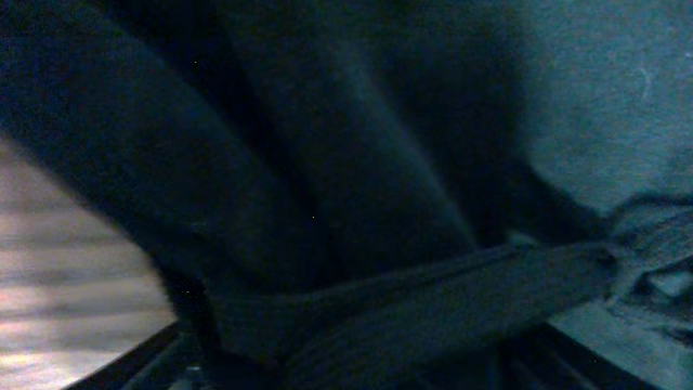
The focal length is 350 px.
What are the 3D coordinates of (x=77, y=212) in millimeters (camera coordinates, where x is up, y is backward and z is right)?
(-4, -85, -66)

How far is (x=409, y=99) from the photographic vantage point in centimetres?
8.4

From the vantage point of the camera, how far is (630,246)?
0.108 metres

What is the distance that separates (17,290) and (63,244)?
0.052ft

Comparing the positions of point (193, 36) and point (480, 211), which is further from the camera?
point (480, 211)

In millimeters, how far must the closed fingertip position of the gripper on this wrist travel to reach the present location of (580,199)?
76

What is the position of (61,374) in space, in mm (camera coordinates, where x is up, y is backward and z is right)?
(-48, -93, -76)

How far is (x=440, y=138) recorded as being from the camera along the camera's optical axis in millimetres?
89

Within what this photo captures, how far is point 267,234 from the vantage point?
8.2 centimetres

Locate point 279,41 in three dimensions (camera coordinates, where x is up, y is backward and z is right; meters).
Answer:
(0.031, -0.072, -0.014)

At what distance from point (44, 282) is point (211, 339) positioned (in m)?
0.046

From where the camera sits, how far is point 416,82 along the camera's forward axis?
8.3 centimetres

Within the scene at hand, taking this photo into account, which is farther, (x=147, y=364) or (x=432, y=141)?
(x=432, y=141)

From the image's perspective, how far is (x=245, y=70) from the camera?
2.88 inches

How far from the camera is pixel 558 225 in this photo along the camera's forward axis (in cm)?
10.3

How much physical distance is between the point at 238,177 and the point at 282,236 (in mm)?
17

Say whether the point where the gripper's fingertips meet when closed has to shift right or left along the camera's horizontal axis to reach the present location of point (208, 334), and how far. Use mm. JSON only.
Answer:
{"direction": "left", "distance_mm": 32}

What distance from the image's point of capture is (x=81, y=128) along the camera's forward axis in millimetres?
75

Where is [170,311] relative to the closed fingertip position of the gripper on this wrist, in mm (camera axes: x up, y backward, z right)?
(2, -2, -48)

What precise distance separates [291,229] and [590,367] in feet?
0.210

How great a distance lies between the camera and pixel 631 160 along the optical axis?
3.95 inches

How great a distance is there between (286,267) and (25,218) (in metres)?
0.063
